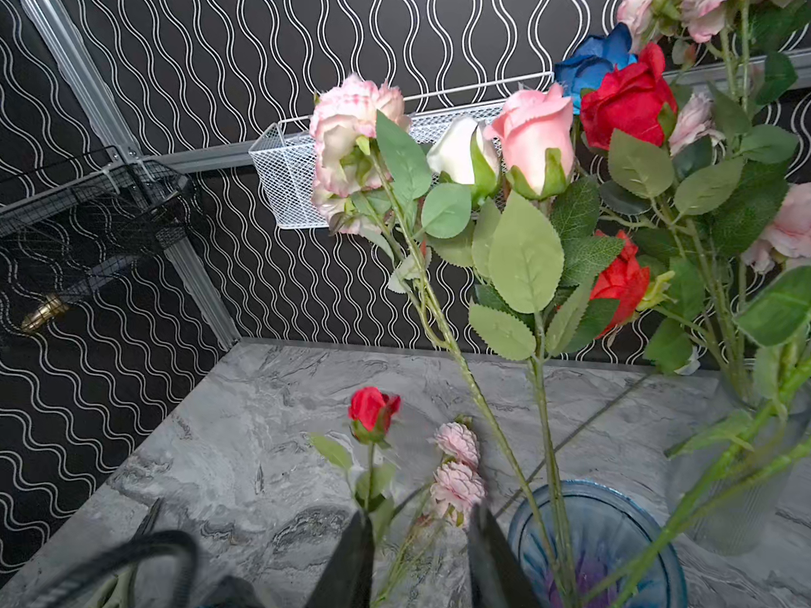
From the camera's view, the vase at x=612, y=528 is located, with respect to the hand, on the right.
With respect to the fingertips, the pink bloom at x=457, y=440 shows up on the right side of the frame.
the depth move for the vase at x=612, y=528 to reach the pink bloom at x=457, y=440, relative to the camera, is farther
